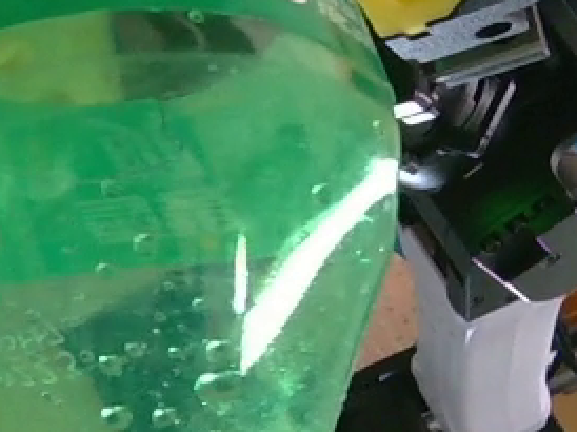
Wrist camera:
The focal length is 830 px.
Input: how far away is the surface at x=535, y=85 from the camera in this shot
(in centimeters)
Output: 27.8 centimeters
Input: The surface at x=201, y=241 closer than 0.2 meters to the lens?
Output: Yes
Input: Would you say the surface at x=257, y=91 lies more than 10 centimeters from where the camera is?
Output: No
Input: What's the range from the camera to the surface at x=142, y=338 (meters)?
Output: 0.066 meters
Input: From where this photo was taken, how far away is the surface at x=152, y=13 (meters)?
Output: 0.063 meters
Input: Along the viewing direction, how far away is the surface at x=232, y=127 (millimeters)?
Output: 65 millimeters
